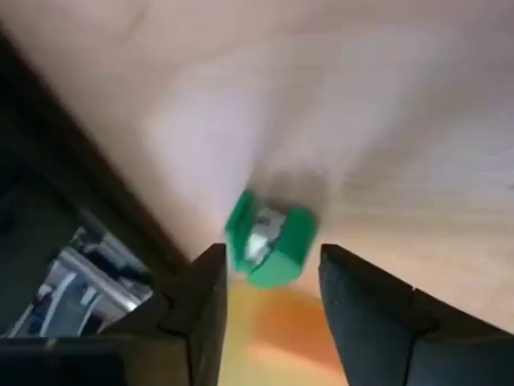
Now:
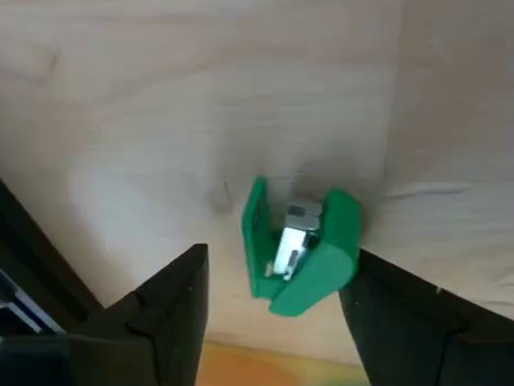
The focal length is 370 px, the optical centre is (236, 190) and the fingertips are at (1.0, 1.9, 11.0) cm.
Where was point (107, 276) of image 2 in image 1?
[181, 212]
